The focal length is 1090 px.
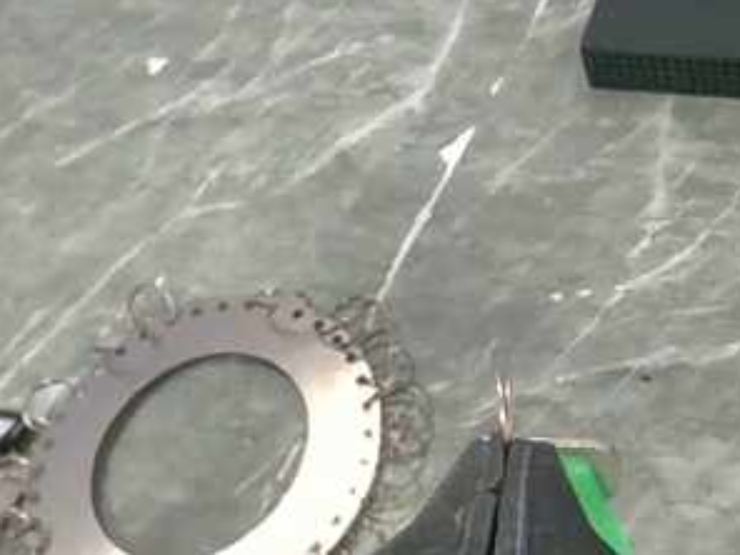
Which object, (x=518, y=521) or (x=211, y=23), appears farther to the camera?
(x=211, y=23)

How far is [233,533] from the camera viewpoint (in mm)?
396

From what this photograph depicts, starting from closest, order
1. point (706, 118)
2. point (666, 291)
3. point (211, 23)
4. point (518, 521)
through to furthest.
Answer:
point (518, 521) < point (666, 291) < point (706, 118) < point (211, 23)

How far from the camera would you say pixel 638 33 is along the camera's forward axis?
434 millimetres

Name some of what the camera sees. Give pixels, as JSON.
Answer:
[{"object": "green tag", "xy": [601, 513]}]

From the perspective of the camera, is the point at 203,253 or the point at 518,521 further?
the point at 203,253

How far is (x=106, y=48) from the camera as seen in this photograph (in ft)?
1.913

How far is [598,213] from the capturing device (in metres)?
0.420

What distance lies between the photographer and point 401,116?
1.595 ft

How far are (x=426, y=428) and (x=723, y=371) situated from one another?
10.8cm

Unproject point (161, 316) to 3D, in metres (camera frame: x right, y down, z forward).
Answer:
(-0.083, 0.017, 0.467)

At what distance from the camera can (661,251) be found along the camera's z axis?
0.399 metres

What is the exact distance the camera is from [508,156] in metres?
0.452

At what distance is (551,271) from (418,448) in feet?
0.280

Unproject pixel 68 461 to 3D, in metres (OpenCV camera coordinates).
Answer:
(-0.113, 0.071, 0.439)

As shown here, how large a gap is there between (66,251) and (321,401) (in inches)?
6.21

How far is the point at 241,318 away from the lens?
45.0 centimetres

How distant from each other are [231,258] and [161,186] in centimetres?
6.2
